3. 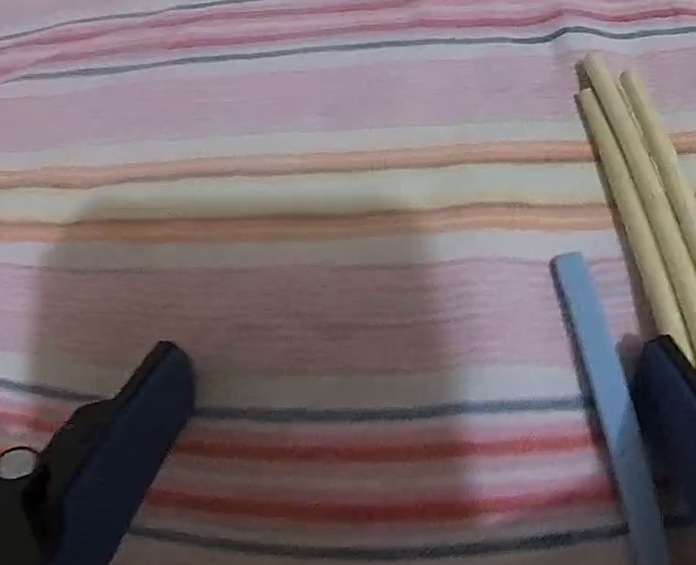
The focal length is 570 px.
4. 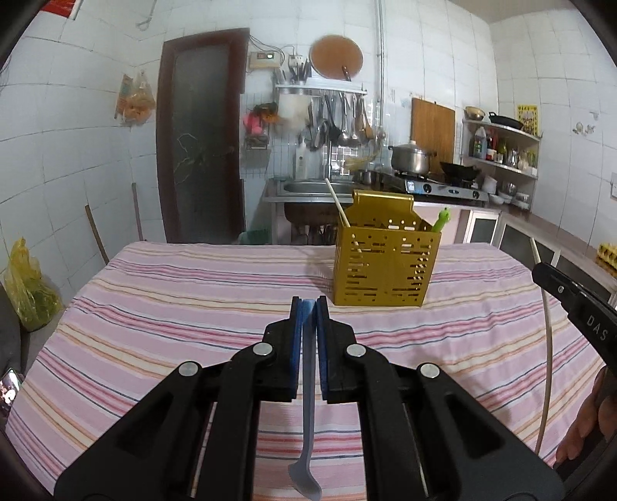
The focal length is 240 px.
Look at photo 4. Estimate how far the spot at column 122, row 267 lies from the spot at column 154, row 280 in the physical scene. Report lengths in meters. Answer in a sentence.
My estimate is 0.114 metres.

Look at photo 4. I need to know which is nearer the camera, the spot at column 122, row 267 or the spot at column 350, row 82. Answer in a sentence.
Pretty sure it's the spot at column 122, row 267.

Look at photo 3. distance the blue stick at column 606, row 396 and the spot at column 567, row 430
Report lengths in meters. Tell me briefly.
Just about 0.010 metres.

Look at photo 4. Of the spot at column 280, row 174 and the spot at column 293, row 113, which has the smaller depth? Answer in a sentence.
That would be the spot at column 293, row 113.

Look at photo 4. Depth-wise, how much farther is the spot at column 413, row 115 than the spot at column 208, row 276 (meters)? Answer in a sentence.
The gap is 1.039 metres.

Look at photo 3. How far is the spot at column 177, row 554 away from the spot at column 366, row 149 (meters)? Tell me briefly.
About 0.105 metres, straight-line.

